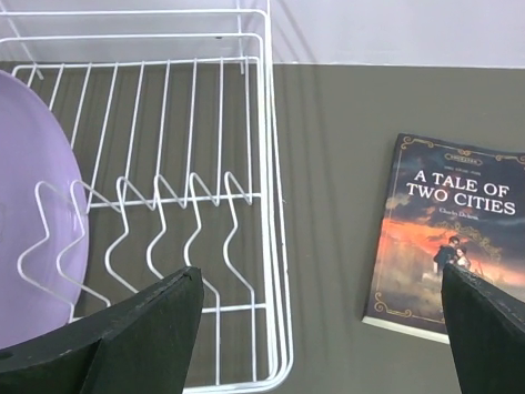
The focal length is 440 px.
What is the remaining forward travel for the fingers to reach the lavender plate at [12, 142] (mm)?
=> 171
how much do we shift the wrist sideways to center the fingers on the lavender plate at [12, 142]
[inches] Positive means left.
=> +9.2
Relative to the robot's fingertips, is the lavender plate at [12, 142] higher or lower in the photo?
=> higher
